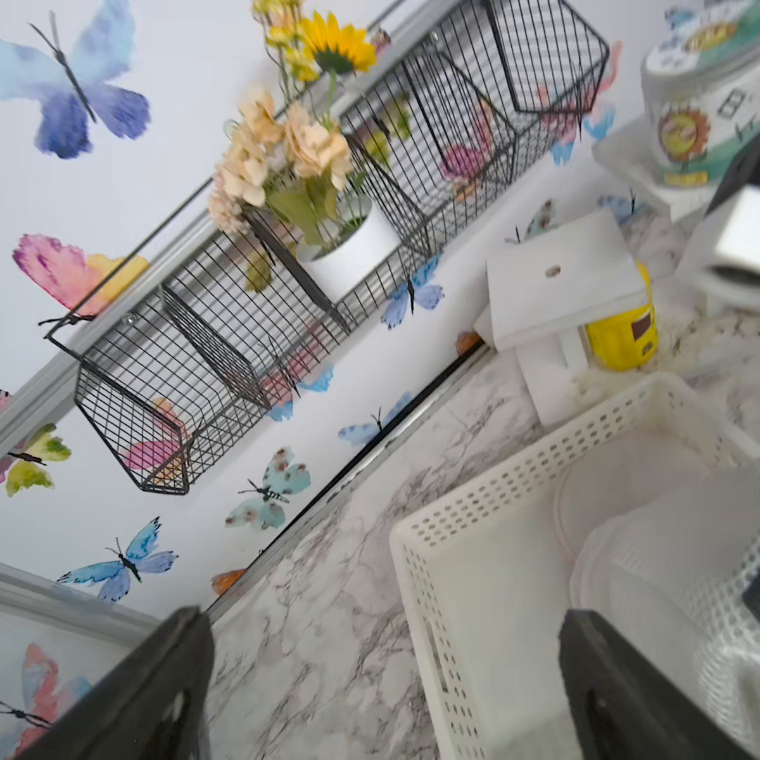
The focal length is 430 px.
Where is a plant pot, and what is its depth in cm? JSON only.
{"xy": [340, 267], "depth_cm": 37.8}
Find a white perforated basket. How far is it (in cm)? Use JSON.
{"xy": [484, 571], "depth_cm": 48.4}
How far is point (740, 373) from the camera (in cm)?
47.1
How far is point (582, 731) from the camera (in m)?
0.085
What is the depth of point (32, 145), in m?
0.382
